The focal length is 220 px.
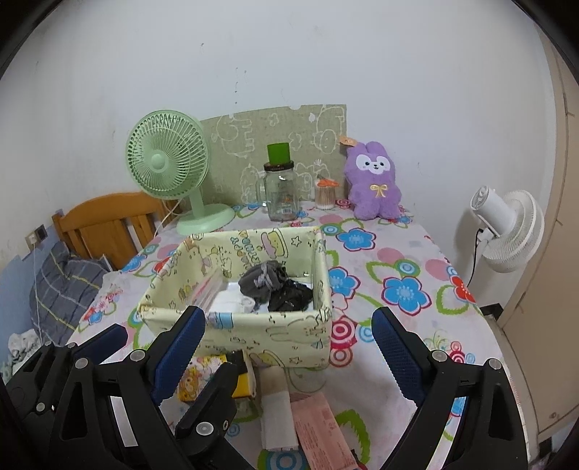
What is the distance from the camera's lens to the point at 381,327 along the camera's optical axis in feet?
0.328

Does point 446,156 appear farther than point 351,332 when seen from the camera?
Yes

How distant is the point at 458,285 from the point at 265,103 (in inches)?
24.49

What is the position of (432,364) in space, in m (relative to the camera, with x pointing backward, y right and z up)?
(-0.061, 0.053, -0.043)

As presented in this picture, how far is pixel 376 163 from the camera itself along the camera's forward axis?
0.499m

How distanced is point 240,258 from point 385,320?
253 mm

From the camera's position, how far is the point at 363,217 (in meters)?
0.510

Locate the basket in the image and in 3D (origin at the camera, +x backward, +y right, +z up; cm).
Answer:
(275, 325), at (-17.7, -1.0, -6.5)

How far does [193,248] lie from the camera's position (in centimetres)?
31.0

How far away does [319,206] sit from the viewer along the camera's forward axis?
594 millimetres

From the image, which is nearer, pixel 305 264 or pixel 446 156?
pixel 305 264

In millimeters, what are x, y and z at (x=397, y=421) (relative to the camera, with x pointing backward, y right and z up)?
(-152, 109, -173)

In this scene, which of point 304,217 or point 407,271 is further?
point 304,217

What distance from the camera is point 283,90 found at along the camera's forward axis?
0.496 meters

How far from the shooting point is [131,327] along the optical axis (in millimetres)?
286

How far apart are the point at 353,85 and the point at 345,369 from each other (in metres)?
0.640

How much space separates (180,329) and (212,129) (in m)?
0.638

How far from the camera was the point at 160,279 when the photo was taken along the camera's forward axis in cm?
23.4
